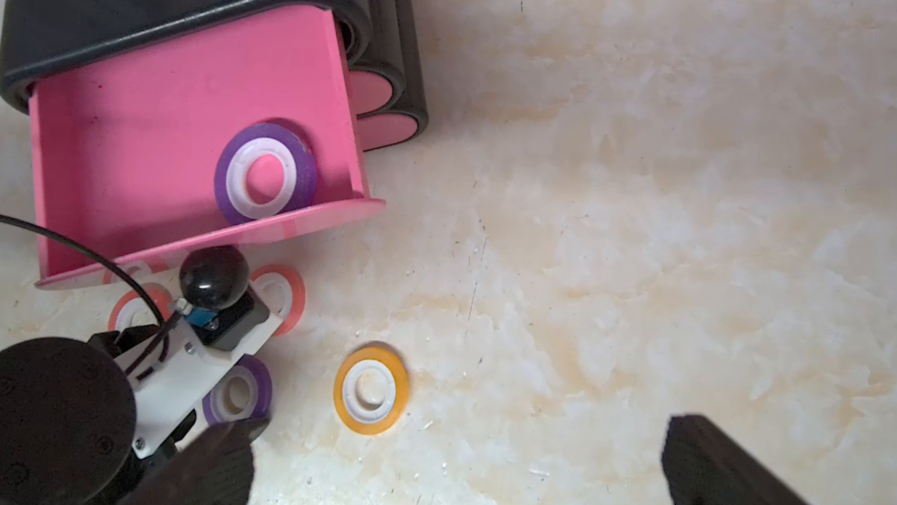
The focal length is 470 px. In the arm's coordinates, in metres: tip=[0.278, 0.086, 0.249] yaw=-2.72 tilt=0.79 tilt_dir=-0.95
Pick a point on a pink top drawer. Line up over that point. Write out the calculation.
Pink top drawer: at (141, 127)
Going straight down, the gripper lands at: (520, 382)
Gap right in the image ≈ -0.204 m
Gap up in the image ≈ 0.131 m
Image right, in the arm's axes = (cos(yaw), sin(yaw)) = (cos(-2.72), sin(-2.72)) = (-0.912, -0.409)
Image up, in the arm's axes = (-sin(yaw), cos(yaw)) = (0.409, -0.912)
Move = gap right × image right + gap up × image up = -0.204 × (-0.912, -0.409) + 0.131 × (0.409, -0.912) = (0.240, -0.036) m
Goal = tip + move = (0.278, 0.086) + (0.240, -0.036) = (0.518, 0.050) m
Length of the move = √(0.240² + (-0.036)²) = 0.243 m
Lined up before moving (within 0.02 m)? 0.243 ≥ 0.02, so no
